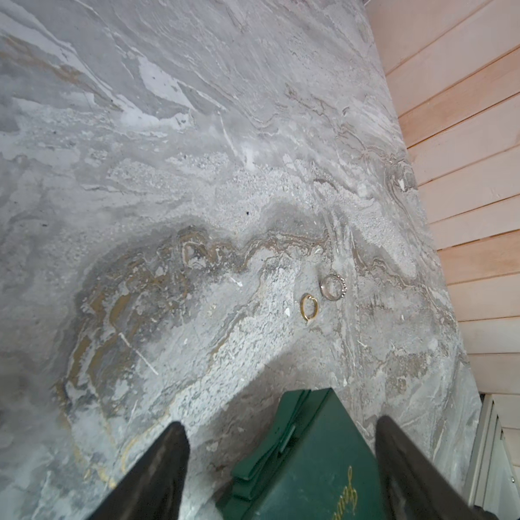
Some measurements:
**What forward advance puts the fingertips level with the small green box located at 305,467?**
3.0 cm

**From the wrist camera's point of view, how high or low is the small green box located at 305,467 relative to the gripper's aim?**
down by 6.9 cm

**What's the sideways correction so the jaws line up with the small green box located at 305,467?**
right by 1.3 cm

